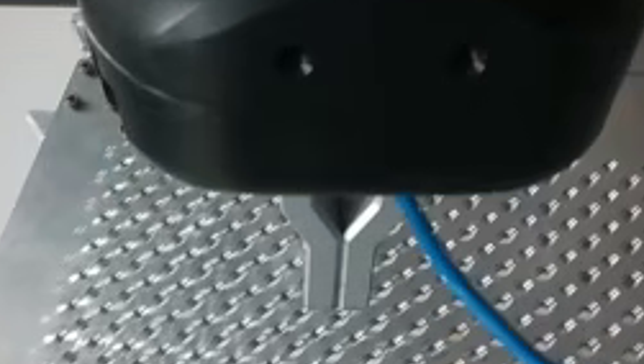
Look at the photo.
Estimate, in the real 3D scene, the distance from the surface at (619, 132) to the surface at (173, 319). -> 26.7 cm
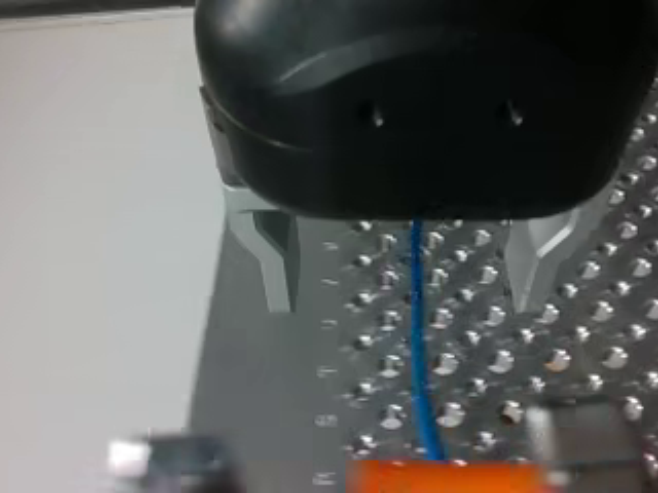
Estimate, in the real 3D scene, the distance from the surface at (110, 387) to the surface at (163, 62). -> 23.2 cm
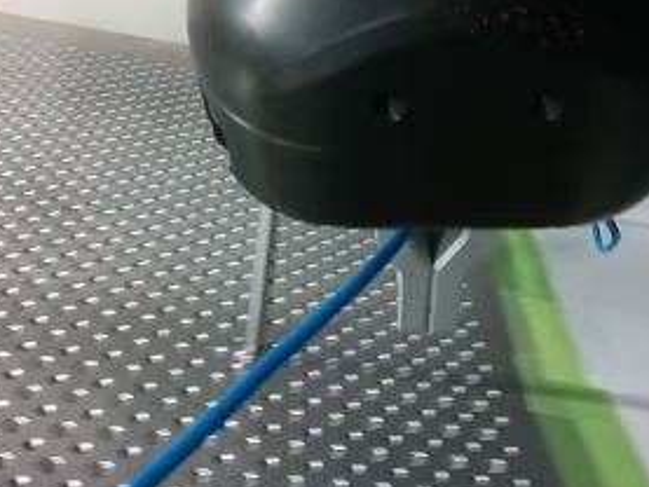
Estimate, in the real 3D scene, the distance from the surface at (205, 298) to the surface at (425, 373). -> 13.2 cm
